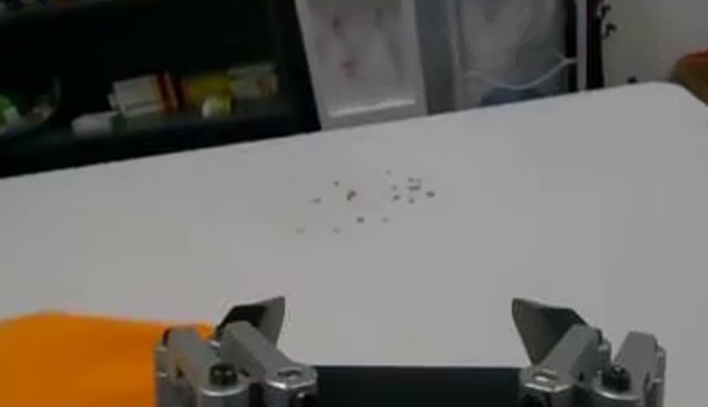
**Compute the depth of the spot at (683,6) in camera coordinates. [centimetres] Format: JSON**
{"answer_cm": 186.8}

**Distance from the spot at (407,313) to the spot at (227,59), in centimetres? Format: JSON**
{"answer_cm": 175.5}

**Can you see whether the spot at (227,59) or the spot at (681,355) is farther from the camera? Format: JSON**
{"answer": "spot at (227,59)"}

